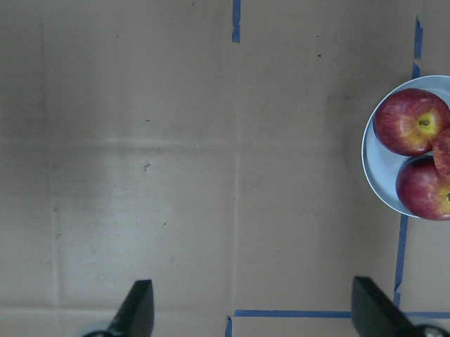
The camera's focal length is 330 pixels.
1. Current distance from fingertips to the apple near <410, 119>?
About 29.9 cm
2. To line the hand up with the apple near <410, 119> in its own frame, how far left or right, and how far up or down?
Right by 18.9 cm, then up by 9.2 cm
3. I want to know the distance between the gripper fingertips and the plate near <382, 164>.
About 33.8 cm
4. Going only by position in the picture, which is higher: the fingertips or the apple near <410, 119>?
The apple near <410, 119>
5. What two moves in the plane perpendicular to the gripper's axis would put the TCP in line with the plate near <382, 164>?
Right by 19.1 cm, then up by 3.6 cm
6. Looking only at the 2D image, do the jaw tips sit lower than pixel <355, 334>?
No
